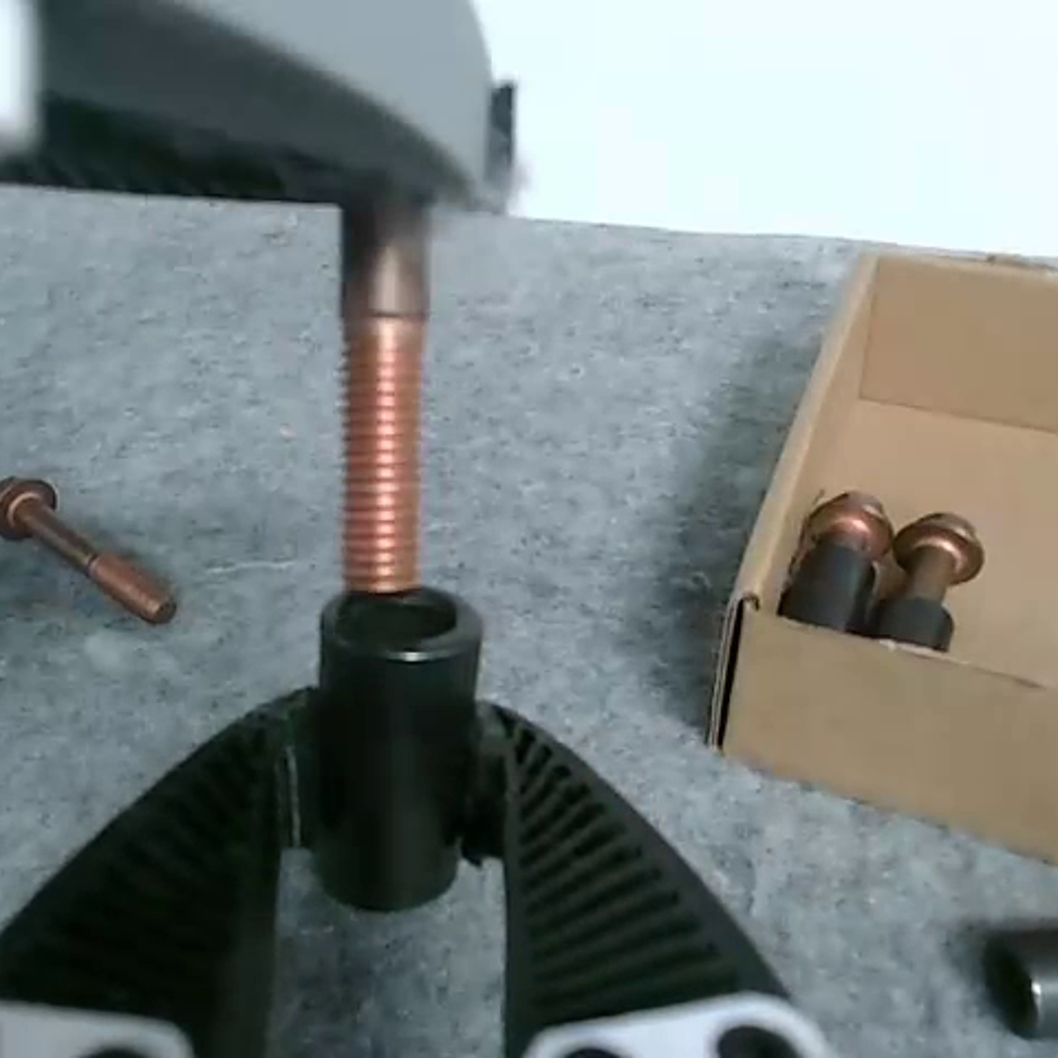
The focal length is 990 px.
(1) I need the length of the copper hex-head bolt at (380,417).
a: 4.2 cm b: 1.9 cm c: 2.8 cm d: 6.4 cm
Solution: a
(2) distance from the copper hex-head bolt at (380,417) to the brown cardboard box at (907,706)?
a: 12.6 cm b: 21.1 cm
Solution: a
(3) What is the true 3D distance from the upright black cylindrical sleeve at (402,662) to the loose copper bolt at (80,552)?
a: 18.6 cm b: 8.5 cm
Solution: a
